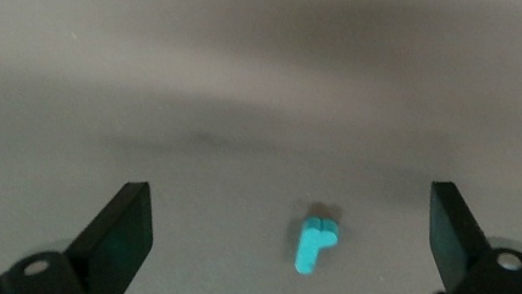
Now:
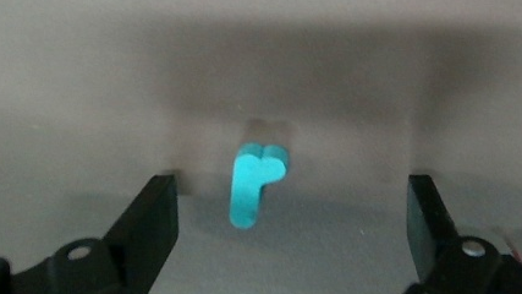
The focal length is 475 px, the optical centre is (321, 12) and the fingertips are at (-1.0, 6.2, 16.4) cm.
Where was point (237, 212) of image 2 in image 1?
[301, 263]
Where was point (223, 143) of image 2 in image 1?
[291, 217]
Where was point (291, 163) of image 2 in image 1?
[341, 233]
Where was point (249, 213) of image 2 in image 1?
[309, 264]
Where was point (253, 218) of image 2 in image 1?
[312, 267]
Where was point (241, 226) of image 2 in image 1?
[302, 271]
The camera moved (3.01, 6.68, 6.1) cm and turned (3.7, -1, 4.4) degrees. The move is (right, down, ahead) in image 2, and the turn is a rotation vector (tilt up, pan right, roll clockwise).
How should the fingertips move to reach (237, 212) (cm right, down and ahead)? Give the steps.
Match in image 1: (301, 263)
Lens distortion: small
Without the rotation = (301, 263) rotated by (-3.7, 1, -4.4) degrees = (330, 304)
Shift in x = 330 - 237 = 93 px
Pixels from centre = 330 - 321 = 9 px
Depth = (focal length * move right - pixels from centre * move ahead) / shift = (475 * 3.01 - 9 * 6.1) / 93 = (1429.75 - 54.9) / 93 = 1374.85 / 93 = 14.8 cm
Right of the camera = (x - centre x) * depth / focal length = (237 - 321) * 14.8 / 475 = -2.6 cm
Down from the camera = (y - centre y) * depth / focal length = (212 - 12) * 14.8 / 475 = 6.2 cm
Offset = (right, down, depth) - fingertips = (-2.6, 6.2, 14.8) - (-1.0, 6.2, 16.4) = (-1.6, 0.0, -1.6) cm
Between the fingers? yes
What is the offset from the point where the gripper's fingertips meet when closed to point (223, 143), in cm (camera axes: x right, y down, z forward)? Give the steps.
Match in image 1: (291, 217)
Lens distortion: small
Without the rotation = (291, 217) rotated by (-3.7, 1, -4.4) degrees = (316, 256)
Shift in y = 256 - 143 = 113 px
Pixels from centre = 256 - 12 = 244 px
Depth = (focal length * move down - pixels from centre * move ahead) / shift = (475 * 6.68 - 244 * 6.1) / 113 = (3173 - 1488.4) / 113 = 1684.6 / 113 = 14.9 cm
Right of the camera = (x - centre x) * depth / focal length = (223 - 321) * 14.9 / 475 = -3.1 cm
Down from the camera = (y - centre y) * depth / focal length = (143 - 12) * 14.9 / 475 = 4.1 cm
Offset = (right, down, depth) - fingertips = (-3.1, 4.1, 14.9) - (-1.0, 6.2, 16.4) = (-2.1, -2.1, -1.5) cm
Between the fingers? no
